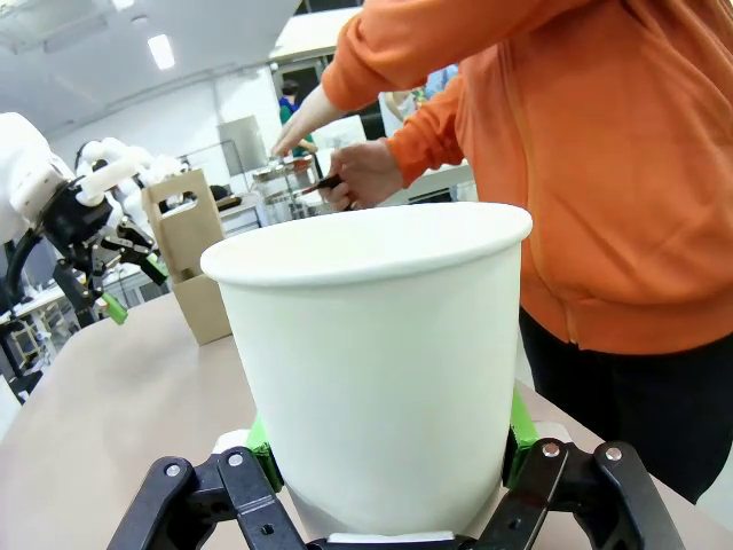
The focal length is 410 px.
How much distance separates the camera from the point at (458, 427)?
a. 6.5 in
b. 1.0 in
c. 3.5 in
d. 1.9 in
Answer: c
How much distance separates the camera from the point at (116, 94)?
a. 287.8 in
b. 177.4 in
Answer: b
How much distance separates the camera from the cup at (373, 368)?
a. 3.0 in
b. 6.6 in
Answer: a
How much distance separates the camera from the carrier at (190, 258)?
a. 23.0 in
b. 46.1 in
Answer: a
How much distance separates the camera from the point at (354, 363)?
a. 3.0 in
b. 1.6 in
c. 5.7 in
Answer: a
